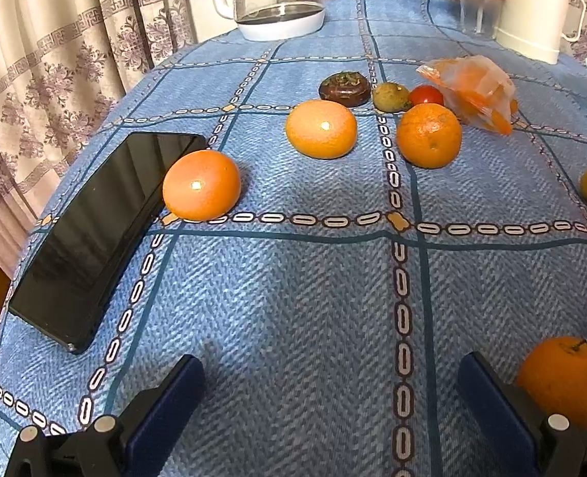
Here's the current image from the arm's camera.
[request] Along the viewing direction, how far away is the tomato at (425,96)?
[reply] Around 0.198 m.
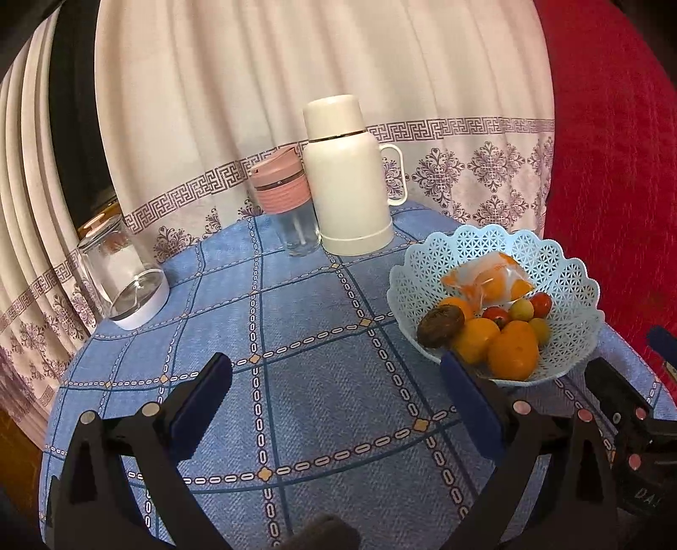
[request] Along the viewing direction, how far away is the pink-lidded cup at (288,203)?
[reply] Around 0.375 m.
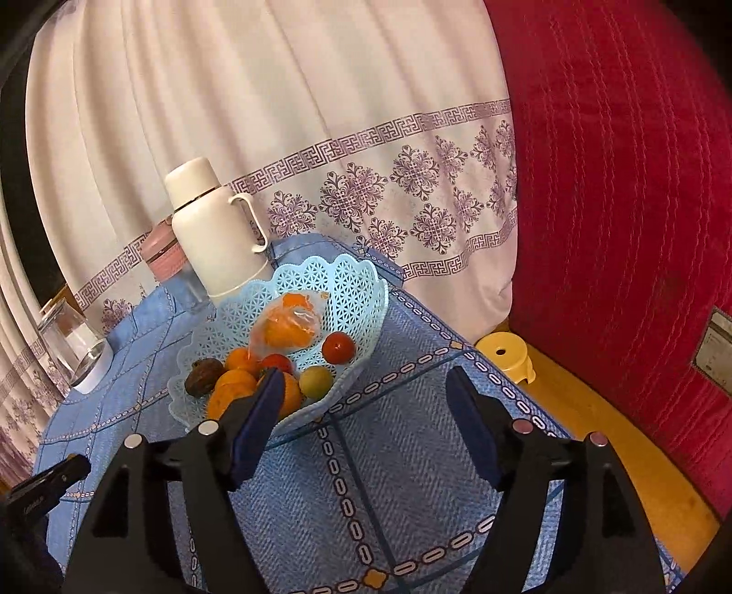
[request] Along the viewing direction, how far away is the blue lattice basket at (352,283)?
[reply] Around 0.271 m.
